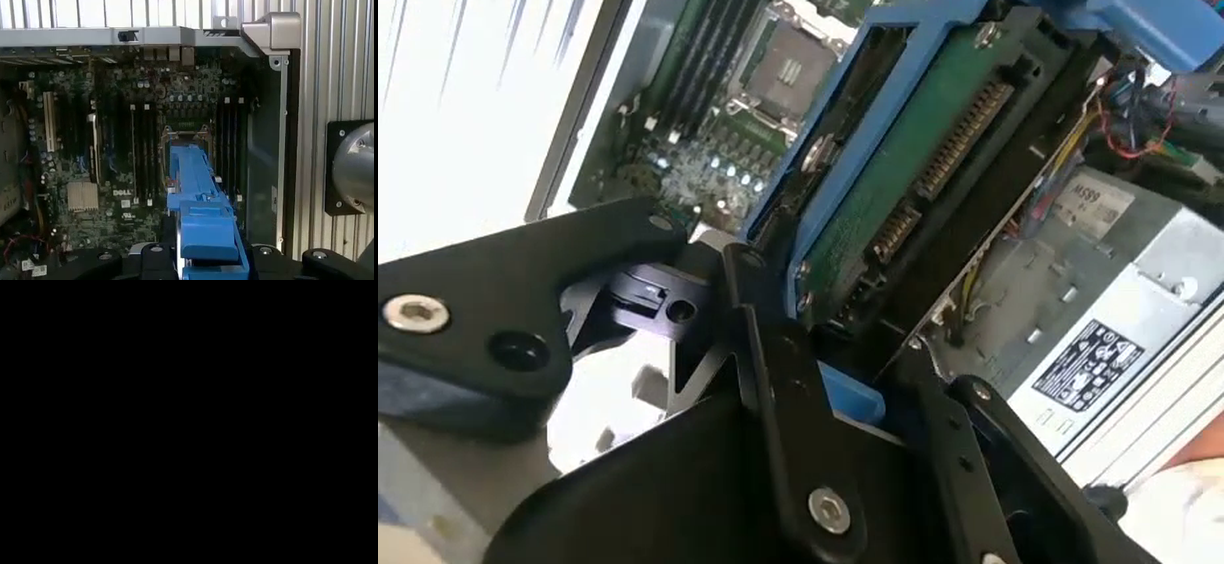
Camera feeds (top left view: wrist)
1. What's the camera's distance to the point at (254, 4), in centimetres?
approximately 46.5 cm
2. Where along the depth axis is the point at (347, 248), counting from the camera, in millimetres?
approximately 554 mm
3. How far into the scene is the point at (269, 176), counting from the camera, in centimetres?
approximately 39.4 cm
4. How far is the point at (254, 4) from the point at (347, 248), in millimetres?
approximately 441 mm
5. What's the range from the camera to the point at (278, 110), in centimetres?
approximately 33.3 cm
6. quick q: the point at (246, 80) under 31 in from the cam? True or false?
true
